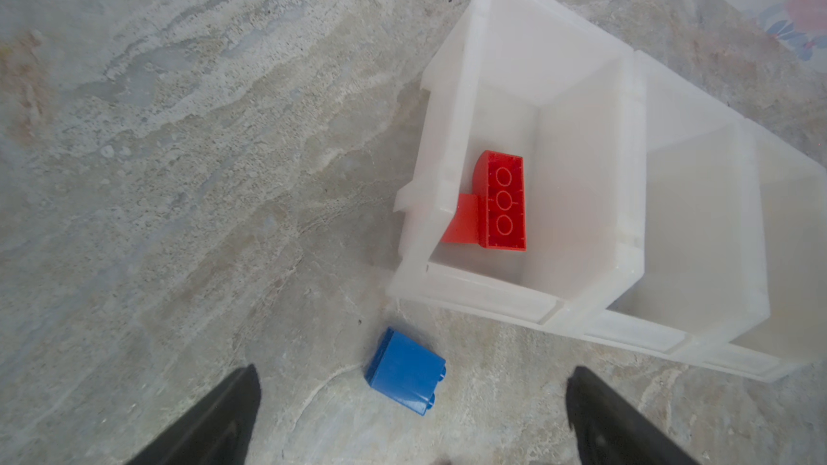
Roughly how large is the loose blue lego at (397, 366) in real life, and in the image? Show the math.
True span ~ 4.0 cm
Edges: (375, 353), (435, 387)
Apparent span = sqrt((435 - 375)**2 + (387 - 353)**2) = 69 px
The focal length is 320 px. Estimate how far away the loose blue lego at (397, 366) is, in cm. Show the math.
Distance from the camera = focal length * true span / apparent span = 320 * 4.0 / 69 = 18.6 cm
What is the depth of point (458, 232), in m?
0.212
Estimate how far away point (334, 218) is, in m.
0.203
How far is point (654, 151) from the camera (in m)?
0.298
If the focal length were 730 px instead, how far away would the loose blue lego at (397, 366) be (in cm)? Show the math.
Distance from the camera = focal length * true span / apparent span = 730 * 4.0 / 69 = 42.3 cm
